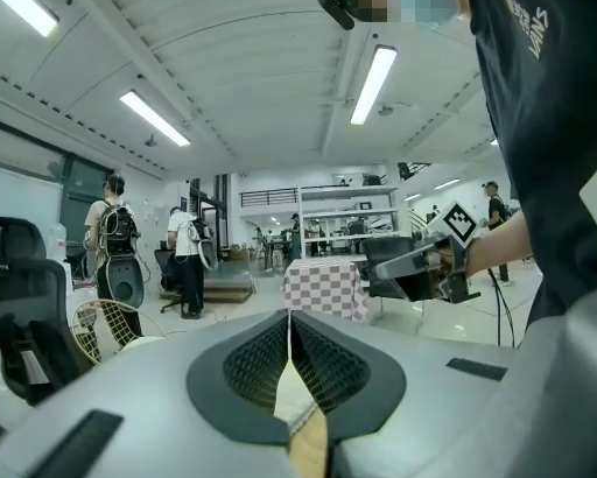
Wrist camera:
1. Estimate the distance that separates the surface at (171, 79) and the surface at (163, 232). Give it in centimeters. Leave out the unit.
291.2
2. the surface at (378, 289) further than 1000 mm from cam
yes
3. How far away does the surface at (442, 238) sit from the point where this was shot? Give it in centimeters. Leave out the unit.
24.0
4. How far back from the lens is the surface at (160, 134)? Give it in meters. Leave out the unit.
2.211
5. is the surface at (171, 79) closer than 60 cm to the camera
no
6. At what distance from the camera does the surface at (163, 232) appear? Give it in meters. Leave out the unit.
3.154
